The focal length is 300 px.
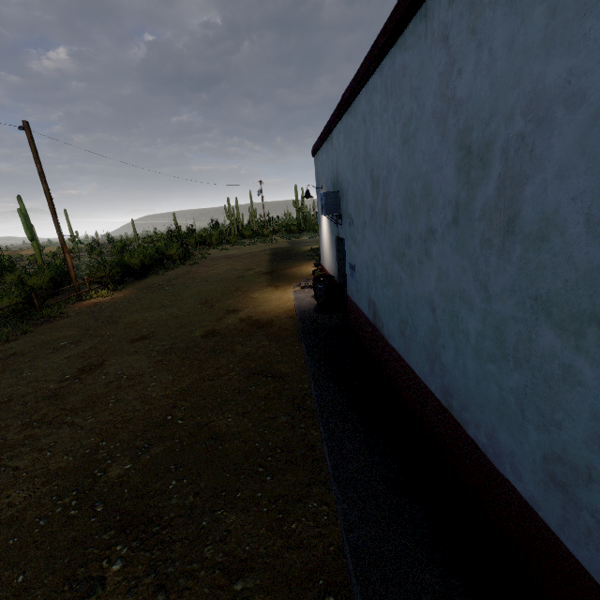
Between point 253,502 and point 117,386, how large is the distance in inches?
157

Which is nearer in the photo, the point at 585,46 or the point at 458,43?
the point at 585,46

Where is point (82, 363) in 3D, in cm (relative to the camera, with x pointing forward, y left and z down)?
(708, 515, 149)

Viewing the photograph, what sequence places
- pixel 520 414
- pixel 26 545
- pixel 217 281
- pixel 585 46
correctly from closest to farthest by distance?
pixel 585 46 → pixel 520 414 → pixel 26 545 → pixel 217 281

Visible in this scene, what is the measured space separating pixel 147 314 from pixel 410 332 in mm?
9156

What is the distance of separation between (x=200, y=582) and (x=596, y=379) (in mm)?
3339

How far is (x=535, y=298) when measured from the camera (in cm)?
197

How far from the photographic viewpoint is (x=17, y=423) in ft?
16.5

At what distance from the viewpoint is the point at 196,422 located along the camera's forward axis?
4660 millimetres

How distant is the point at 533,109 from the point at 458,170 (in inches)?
31.4

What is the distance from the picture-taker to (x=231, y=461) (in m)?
3.88

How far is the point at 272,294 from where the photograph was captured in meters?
11.3

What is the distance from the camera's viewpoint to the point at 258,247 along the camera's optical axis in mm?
29719

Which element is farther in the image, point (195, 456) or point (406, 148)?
point (195, 456)

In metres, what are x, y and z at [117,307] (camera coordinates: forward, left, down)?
(11.77, 7.15, 0.31)

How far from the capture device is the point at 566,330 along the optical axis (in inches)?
69.8

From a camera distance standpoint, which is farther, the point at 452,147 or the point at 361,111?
the point at 361,111

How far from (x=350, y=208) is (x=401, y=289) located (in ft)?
10.1

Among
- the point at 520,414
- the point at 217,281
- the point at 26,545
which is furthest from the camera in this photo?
the point at 217,281

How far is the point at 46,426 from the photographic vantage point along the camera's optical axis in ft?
15.9

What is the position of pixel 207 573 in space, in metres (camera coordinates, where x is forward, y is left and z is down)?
(2.67, 0.82, 2.43)

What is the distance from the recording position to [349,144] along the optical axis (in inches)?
241

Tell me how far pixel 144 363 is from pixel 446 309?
246 inches
